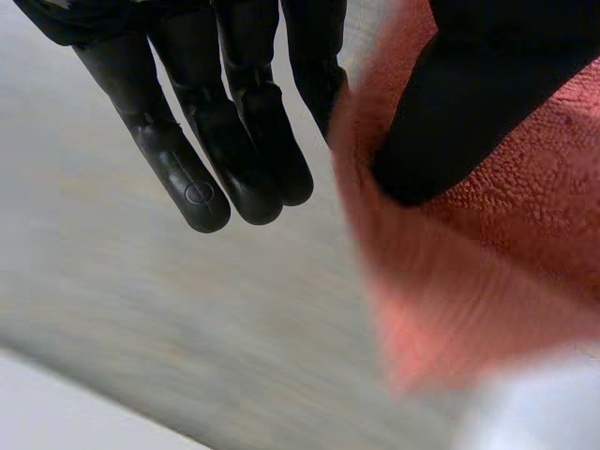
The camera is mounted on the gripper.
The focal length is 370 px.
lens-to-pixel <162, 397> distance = 18.2 inches
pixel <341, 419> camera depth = 17.9 inches
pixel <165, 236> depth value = 18.5 inches
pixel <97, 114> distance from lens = 19.1 inches
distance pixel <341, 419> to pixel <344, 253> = 8.1 inches
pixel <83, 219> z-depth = 18.8 inches
